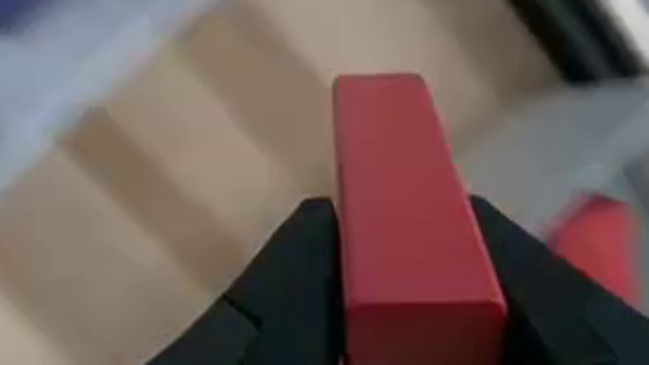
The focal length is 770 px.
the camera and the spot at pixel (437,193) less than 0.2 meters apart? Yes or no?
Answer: Yes.
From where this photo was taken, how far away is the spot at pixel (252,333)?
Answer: 0.070 meters.
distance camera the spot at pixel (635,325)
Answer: 0.071 meters.
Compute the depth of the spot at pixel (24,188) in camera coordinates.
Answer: 0.224 meters.
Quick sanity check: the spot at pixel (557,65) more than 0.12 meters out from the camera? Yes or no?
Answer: Yes.
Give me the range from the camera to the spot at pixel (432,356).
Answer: 0.075 meters.
